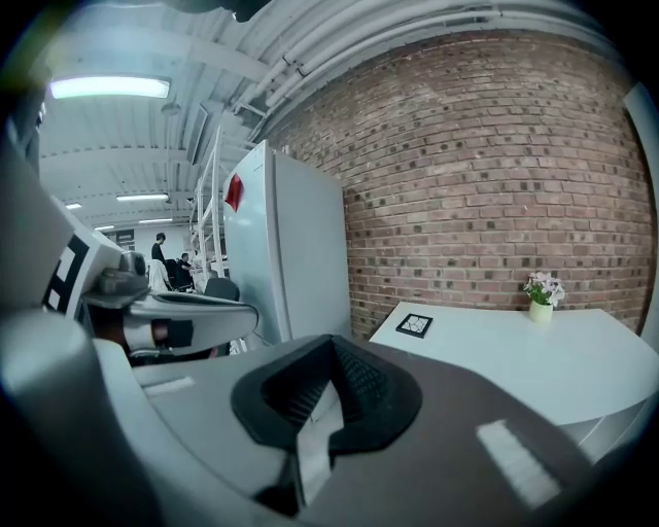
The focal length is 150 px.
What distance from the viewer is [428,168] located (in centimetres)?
64.0

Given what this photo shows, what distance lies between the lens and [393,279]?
85.0 cm

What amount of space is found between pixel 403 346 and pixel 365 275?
21.40 inches

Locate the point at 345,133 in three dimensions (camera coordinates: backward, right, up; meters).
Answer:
(-0.877, 0.081, 0.859)

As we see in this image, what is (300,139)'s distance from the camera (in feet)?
3.71

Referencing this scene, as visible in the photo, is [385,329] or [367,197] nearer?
[385,329]

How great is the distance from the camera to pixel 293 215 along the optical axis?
609 mm

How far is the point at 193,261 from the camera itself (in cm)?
256.9

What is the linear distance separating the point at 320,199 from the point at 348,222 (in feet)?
0.96

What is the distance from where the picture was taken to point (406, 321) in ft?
1.94

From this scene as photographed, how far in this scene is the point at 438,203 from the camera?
0.65 meters

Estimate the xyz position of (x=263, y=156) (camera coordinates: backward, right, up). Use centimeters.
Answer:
(-47.1, -25.3, 37.3)

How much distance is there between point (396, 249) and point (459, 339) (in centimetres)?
52.7

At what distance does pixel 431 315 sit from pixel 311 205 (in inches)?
29.43

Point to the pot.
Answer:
(541, 312)

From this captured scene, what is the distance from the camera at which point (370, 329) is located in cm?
99.1

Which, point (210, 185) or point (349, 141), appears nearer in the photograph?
point (349, 141)
